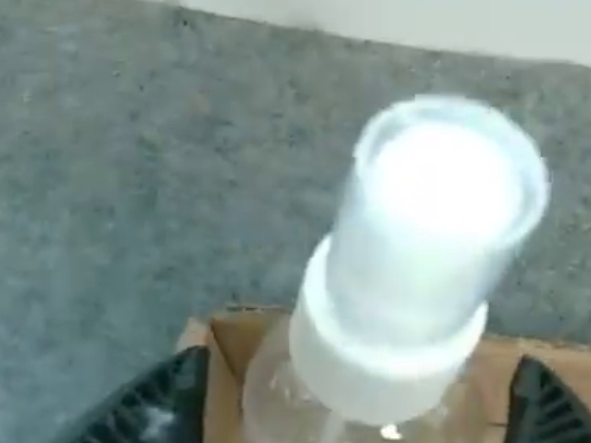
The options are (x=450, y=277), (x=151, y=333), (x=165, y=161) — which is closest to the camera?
(x=450, y=277)

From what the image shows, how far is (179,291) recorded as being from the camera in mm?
232

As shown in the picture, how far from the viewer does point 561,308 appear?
8.70 inches

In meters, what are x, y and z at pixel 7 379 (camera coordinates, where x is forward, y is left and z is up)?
(0.218, 0.089, -0.049)

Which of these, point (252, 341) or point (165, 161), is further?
point (165, 161)

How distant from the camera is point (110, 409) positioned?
10.3cm

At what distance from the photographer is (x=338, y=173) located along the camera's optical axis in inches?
10.12

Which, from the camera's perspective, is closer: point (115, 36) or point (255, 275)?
point (255, 275)

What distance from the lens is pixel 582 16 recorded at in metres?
0.26

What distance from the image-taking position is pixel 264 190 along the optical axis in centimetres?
25.4

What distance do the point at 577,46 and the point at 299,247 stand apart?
0.435ft

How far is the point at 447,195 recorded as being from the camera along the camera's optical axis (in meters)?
0.07

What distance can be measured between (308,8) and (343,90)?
0.138 feet

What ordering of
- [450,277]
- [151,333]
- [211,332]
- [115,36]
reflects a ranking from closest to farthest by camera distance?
[450,277], [211,332], [151,333], [115,36]

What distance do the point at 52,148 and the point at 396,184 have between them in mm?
229

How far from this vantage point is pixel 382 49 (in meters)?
0.29

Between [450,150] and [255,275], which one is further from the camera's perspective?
[255,275]

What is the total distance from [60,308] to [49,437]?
4.3cm

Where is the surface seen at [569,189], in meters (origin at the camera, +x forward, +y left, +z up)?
(0.246, -0.094, 0.011)

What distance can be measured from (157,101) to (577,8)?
16.1 cm

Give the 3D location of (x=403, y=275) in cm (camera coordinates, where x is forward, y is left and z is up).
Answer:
(7.1, -1.1, -0.5)

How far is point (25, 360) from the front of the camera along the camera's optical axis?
0.726 ft
